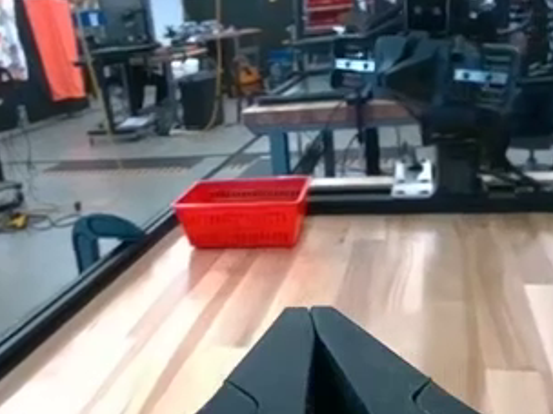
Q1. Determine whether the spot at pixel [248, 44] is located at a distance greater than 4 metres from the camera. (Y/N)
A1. Y

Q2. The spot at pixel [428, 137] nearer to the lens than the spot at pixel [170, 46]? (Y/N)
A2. Y

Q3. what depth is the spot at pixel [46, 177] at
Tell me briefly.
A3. Around 4.94 metres.

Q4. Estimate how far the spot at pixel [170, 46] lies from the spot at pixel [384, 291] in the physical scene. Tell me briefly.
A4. That's roughly 4.77 metres.

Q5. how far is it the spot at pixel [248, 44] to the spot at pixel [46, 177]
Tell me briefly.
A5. Around 2.03 metres.

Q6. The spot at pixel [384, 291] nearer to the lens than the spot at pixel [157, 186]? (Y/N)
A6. Y

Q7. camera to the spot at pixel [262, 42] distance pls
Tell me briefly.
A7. Approximately 4.94 metres.

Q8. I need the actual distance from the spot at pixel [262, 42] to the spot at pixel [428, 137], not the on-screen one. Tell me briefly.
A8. My estimate is 4.41 metres.

